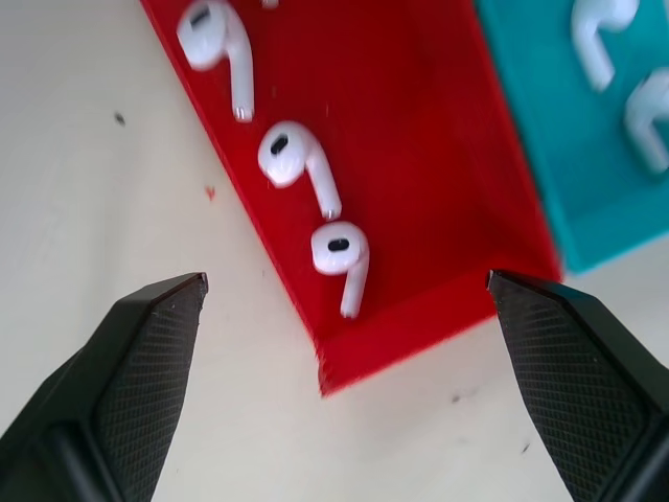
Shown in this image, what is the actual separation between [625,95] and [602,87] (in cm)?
1.1

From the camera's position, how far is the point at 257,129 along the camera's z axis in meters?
0.139

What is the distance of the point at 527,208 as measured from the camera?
126 millimetres

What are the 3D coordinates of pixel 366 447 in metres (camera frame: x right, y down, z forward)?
(0.014, 0.070, 0.147)

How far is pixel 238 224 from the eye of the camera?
5.37 inches

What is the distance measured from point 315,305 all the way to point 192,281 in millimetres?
58

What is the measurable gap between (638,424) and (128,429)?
0.247 feet

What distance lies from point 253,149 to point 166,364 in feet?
0.273

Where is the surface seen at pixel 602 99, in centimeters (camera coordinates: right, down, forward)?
(10.0, -5.5, 14.7)

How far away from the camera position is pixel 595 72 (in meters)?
0.144

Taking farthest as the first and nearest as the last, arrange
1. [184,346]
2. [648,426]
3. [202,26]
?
[202,26] → [184,346] → [648,426]

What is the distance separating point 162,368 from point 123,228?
0.244ft

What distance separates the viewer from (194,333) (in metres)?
0.099

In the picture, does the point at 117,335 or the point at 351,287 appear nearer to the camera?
the point at 117,335

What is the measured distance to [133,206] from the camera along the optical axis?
0.134m

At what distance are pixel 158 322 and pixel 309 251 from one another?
7.5 centimetres

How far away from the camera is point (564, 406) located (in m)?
0.073

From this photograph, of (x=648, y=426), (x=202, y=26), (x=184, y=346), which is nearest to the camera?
(x=648, y=426)

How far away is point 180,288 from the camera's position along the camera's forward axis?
8.8cm

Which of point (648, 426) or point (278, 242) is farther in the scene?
point (278, 242)

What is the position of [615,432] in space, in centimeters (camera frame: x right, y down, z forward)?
(4.3, 2.7, 6.1)

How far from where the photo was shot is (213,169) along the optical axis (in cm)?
13.4

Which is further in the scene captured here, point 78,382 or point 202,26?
point 202,26
